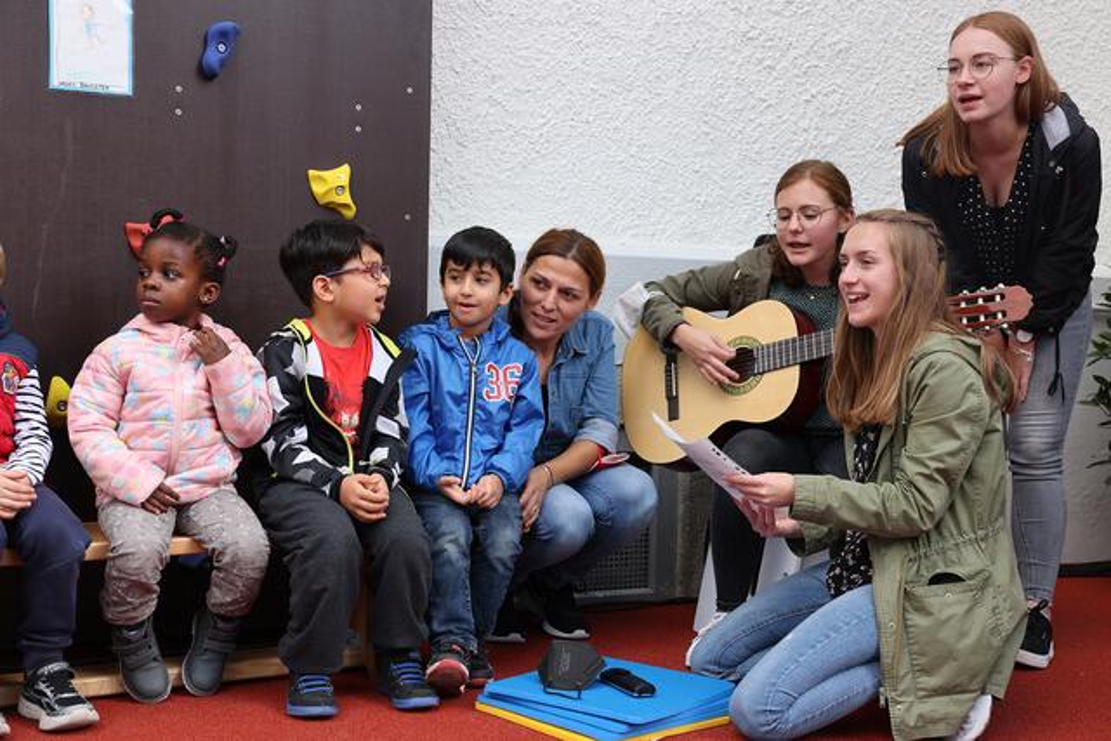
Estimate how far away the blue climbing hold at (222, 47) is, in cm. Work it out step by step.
Edges: (228, 20), (205, 80)
True span ≈ 13.5 cm
Apparent span = √((228 − 205)² + (80 − 20)²) = 64 px
Focal length ≈ 1420 px
Distance from the camera = focal length × true span ÷ apparent span = 1420 × 13.5 ÷ 64 = 299.5 cm
